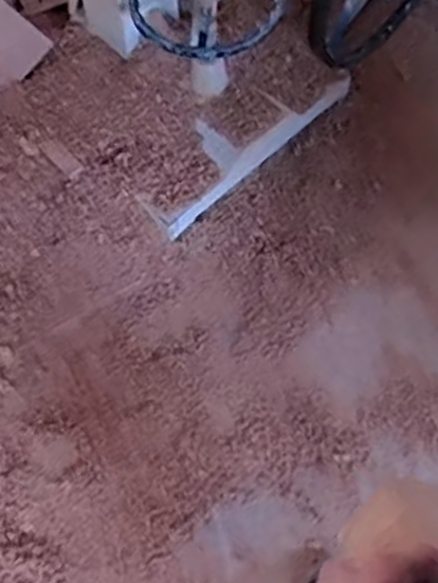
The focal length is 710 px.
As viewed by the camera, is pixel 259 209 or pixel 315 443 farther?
pixel 259 209

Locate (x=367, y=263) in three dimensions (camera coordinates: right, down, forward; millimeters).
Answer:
(333, -66, 1611)

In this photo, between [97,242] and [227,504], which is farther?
[97,242]

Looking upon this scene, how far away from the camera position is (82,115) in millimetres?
1614

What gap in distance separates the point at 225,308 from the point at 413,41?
0.800 metres

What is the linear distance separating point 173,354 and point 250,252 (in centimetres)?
29.0

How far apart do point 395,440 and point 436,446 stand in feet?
0.260

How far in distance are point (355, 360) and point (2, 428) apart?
756 mm

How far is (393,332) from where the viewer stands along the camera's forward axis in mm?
1554

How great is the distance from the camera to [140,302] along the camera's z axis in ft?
5.229

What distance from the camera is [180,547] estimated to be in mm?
1405

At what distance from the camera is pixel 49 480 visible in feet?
4.791

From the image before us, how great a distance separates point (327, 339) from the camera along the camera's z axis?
1.559 metres

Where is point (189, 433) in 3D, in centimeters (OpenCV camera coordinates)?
(-6.2, 28.9, 148.6)

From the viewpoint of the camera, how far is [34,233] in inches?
62.94

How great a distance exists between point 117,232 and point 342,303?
0.528 meters

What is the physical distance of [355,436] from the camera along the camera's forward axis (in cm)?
147.2

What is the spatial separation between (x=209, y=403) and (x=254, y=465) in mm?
157

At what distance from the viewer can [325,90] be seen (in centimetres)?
164.9

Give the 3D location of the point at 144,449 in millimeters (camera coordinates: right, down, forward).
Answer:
(-153, 320, 1476)
